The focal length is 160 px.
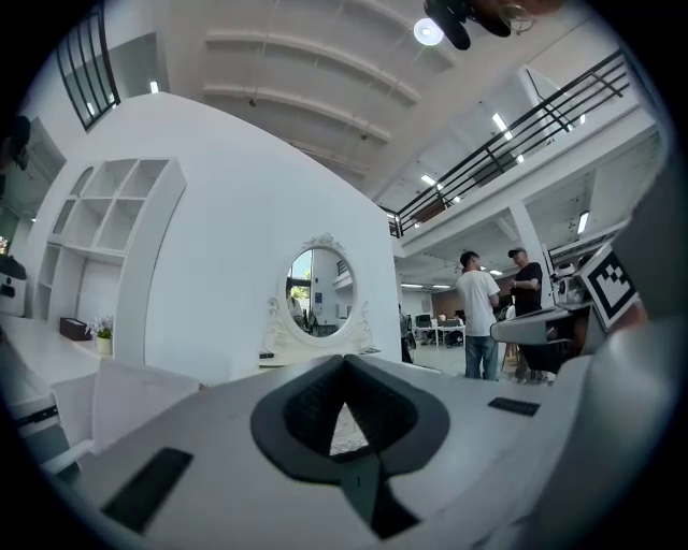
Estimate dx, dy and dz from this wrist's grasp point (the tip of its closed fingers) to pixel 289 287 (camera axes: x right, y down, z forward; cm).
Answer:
(-31.9, 3.7, 81.2)

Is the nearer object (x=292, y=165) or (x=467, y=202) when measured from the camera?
(x=292, y=165)

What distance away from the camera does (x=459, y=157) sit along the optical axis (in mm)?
3696

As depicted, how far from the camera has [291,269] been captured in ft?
3.127

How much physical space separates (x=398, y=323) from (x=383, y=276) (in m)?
0.397

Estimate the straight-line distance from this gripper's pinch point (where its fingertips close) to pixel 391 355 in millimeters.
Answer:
1197

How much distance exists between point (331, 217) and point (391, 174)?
426.3cm

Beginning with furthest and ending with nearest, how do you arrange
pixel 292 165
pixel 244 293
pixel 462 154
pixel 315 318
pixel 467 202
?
pixel 462 154
pixel 467 202
pixel 292 165
pixel 315 318
pixel 244 293

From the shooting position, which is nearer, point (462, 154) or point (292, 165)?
point (292, 165)

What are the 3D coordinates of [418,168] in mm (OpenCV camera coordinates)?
(2447, -3357, 4417)

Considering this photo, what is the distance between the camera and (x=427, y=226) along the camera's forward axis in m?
3.082

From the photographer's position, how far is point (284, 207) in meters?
1.027

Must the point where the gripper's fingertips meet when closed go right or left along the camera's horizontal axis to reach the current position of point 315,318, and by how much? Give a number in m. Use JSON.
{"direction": "left", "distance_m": 0.171}

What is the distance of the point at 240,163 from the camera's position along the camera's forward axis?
973 millimetres

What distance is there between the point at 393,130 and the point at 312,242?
5.300m

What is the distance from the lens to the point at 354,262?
112.1 cm

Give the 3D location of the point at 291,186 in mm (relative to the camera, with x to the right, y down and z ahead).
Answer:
(-380, -643, 1102)

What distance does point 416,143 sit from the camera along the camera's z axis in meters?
3.409

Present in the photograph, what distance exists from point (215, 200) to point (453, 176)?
4.530 metres

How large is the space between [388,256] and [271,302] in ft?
3.260

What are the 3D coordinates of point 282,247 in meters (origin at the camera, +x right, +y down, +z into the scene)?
(-0.369, -0.150, 0.949)

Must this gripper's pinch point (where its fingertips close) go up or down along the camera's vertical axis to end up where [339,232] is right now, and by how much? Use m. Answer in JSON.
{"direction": "up", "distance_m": 0.344}

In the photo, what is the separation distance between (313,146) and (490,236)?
5502 millimetres

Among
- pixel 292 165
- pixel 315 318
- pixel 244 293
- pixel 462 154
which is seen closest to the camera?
pixel 244 293

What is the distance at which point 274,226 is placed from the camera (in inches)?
37.92

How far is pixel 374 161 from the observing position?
16.017ft

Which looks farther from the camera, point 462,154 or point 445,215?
point 462,154
